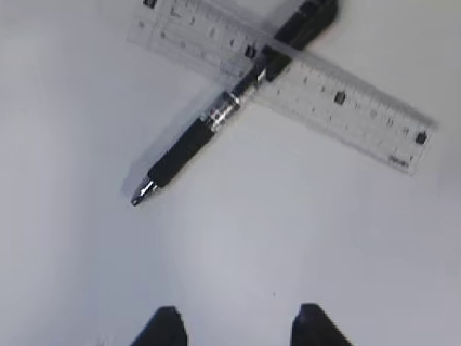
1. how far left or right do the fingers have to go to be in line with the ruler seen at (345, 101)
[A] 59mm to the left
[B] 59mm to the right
[B] 59mm to the right
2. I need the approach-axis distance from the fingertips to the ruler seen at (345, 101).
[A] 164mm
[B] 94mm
[A] 164mm
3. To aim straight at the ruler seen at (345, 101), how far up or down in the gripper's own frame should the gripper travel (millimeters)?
13mm up
